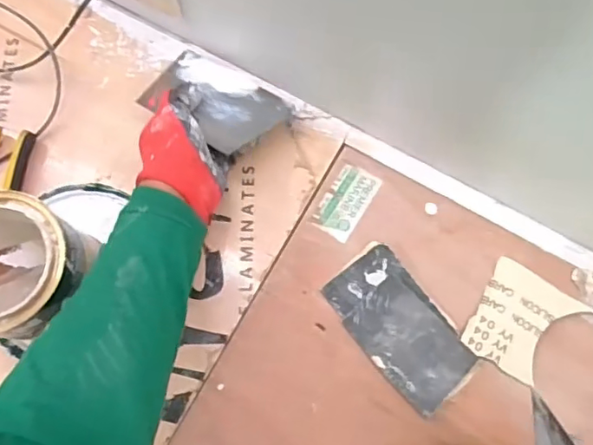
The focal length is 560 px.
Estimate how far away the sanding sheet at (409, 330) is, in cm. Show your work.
Edge pixels: (346, 265), (451, 394)
Real size ≈ 15.5 cm
Size in the image = √((451 − 346)² + (394 − 265)²) = 166 px
Depth = focal length × real size / size in the image = 560 × 15.5 / 166 = 52.3 cm
